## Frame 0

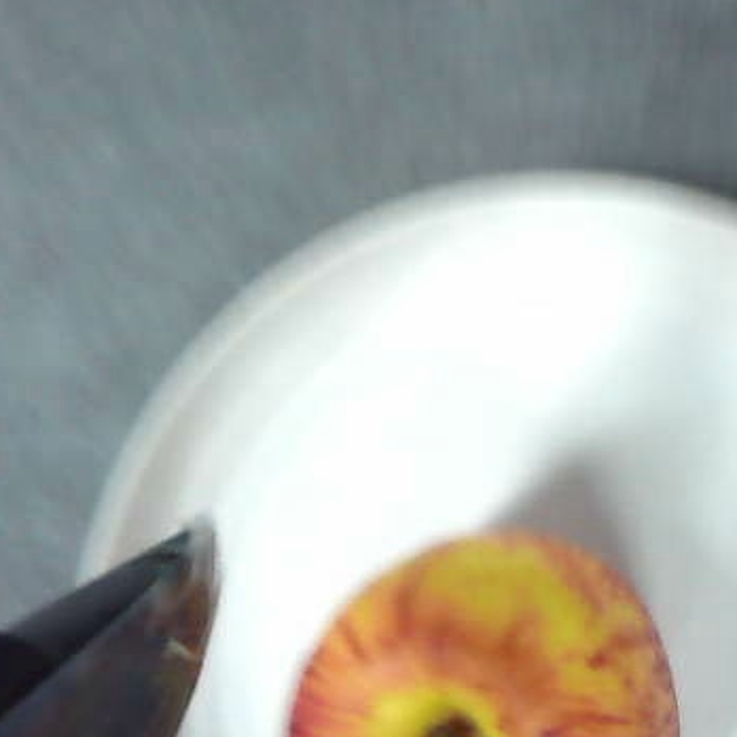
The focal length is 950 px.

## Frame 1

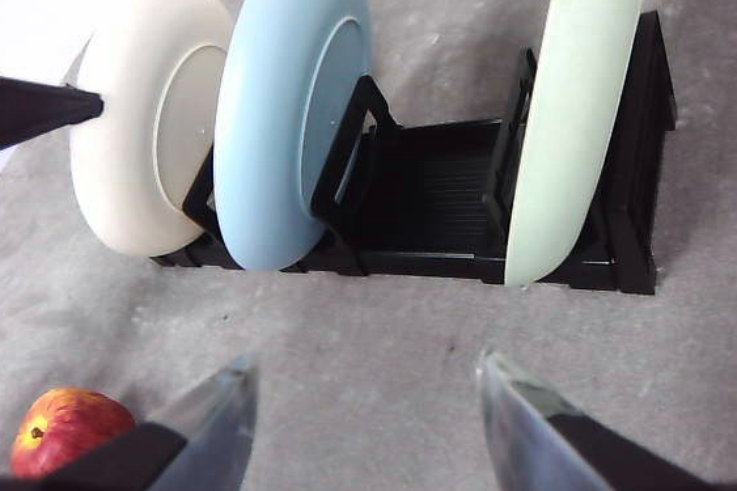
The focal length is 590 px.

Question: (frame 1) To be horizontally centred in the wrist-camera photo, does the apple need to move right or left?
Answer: right

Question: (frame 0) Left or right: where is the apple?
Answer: right

